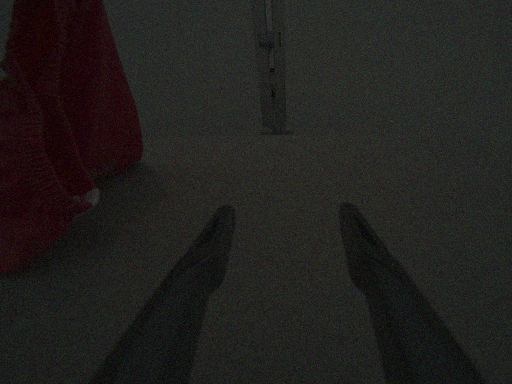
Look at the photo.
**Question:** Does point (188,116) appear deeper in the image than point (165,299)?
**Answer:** yep

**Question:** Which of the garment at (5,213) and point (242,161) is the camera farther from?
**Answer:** point (242,161)

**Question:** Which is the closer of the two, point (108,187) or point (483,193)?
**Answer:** point (483,193)

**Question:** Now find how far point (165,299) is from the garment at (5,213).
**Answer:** ~23.3 centimeters

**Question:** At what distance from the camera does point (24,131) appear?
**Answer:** ~20.3 centimeters

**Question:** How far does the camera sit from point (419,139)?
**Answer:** ~40.3 centimeters

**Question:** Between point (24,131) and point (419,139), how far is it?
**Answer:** ~48.0 centimeters

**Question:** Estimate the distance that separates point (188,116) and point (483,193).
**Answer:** ~78.0 centimeters

